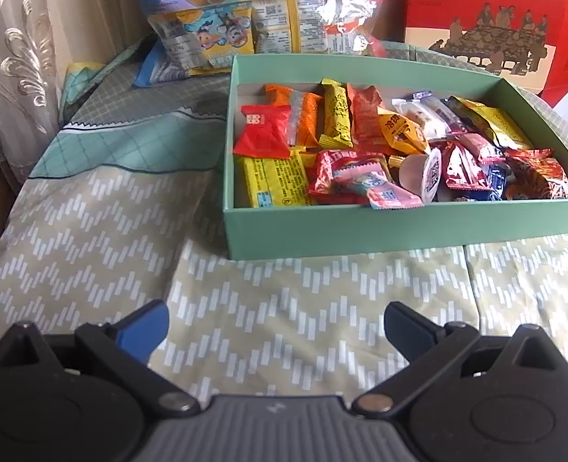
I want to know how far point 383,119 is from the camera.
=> 32.0 cm
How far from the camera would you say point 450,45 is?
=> 47.7 cm
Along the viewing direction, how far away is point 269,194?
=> 26.3 cm
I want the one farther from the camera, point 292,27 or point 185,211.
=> point 292,27
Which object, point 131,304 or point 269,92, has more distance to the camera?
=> point 269,92
